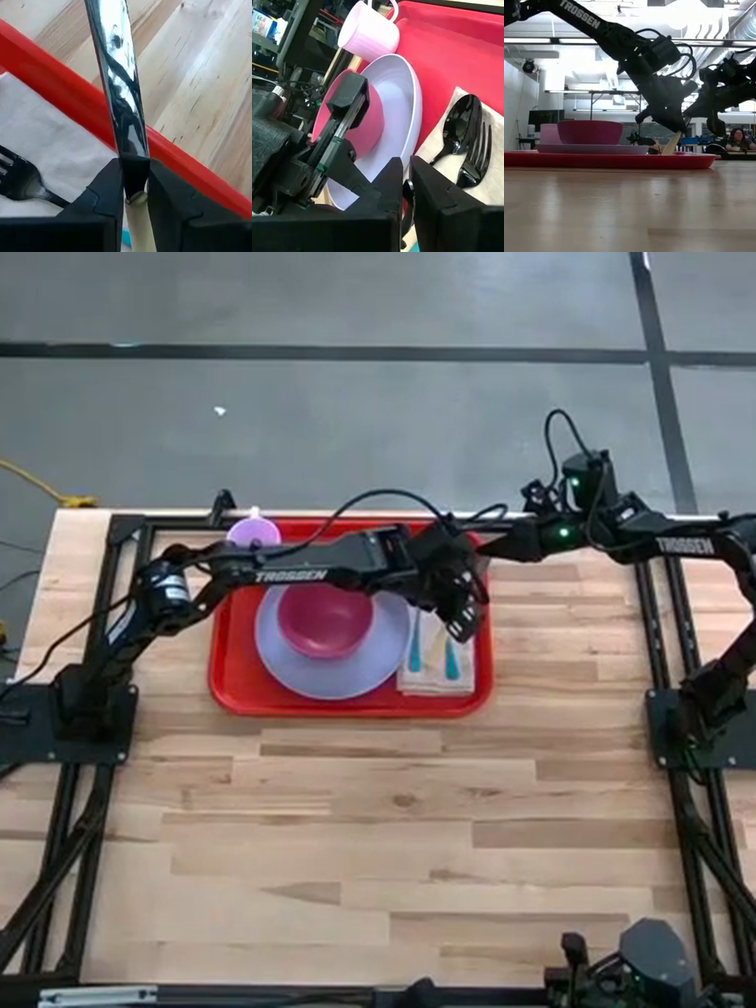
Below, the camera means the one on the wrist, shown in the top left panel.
Operator: How do the knife at (116, 76) and the white napkin at (32, 146) compare, which is closer to the camera?
Robot: the knife
Operator: Is the cream handle at (141, 228) or the spot at pixel (73, 92) the nearer one?
Robot: the cream handle at (141, 228)
Operator: does the fork at (22, 178) exceed 78 millimetres in distance from the camera
Answer yes or no.
Robot: yes
Operator: Out of the spot at pixel (116, 120) and the spot at pixel (47, 237), which one is the farther away?
Robot: the spot at pixel (116, 120)
Operator: distance from camera to the spot at pixel (7, 33)?
Robot: roughly 161 millimetres
Operator: Give the depth of the spot at pixel (187, 192) relative to the camera.
Robot: roughly 74 millimetres
Operator: Is the spot at pixel (79, 63) more distant from the camera than 400 millimetres? Answer yes or no.
Robot: no
Operator: At what distance from the camera does the spot at pixel (10, 15) appear?
Robot: roughly 191 millimetres
